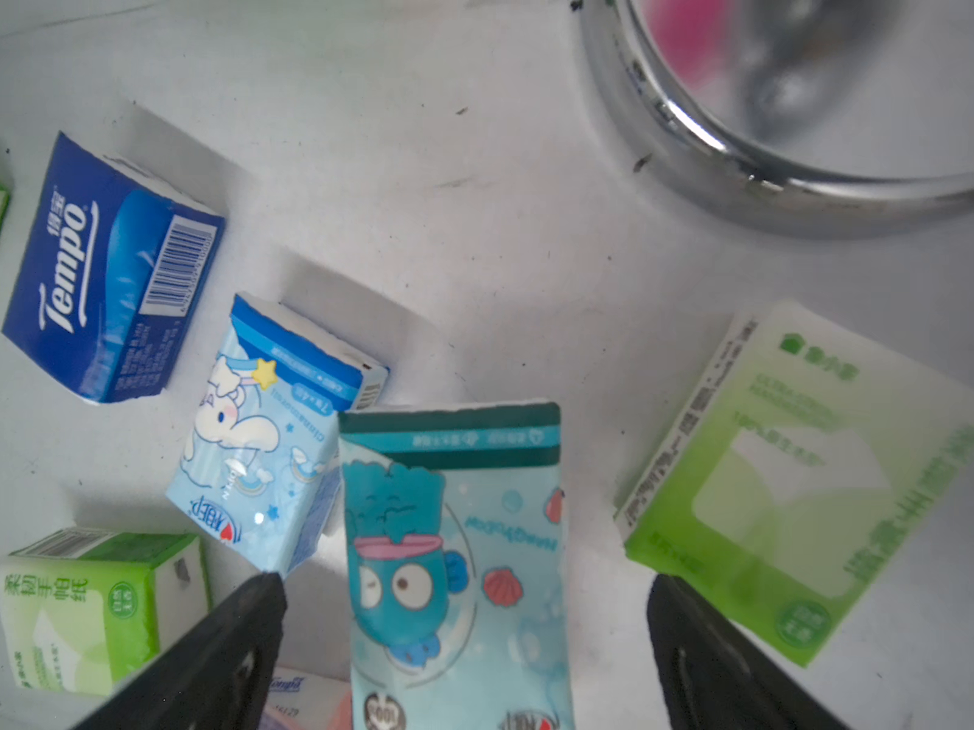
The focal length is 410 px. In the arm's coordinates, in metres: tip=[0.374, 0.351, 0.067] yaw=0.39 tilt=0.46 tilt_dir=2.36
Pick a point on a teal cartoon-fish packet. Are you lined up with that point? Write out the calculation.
Teal cartoon-fish packet: at (453, 538)
Going straight down, the gripper lands at: (468, 598)
Error right in the image ≈ -0.002 m
Error up in the image ≈ 0.015 m
Image right, in the arm's axes = (cos(yaw), sin(yaw)) = (cos(0.39), sin(0.39)) = (0.925, 0.380)
Image up, in the arm's axes = (-sin(yaw), cos(yaw)) = (-0.380, 0.925)
Move = error right * image right + error up * image up = -0.002 * (0.925, 0.380) + 0.015 * (-0.380, 0.925) = (-0.008, 0.013) m
Target = tip + move = (0.374, 0.351) + (-0.008, 0.013) = (0.366, 0.364) m
Distance to move = sqrt((-0.008)^2 + 0.013^2) = 0.015 m
Lined up (within 0.02 m)? 0.015 < 0.02, so yes
